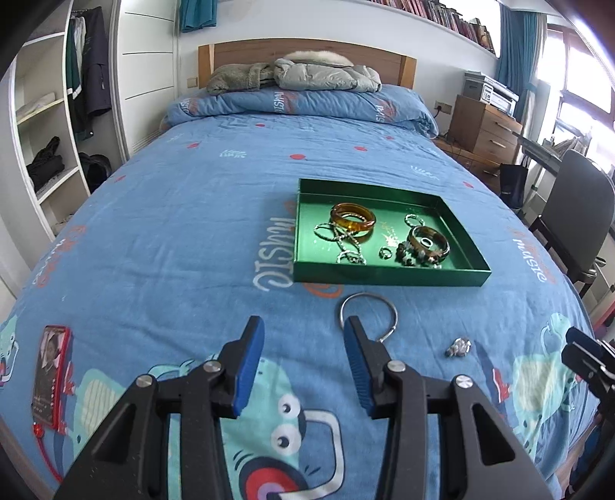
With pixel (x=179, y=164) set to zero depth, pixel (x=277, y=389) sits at -35.8 centimetres.
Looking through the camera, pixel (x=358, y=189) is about 43.0 centimetres away.
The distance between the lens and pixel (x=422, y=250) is 33.2 centimetres.
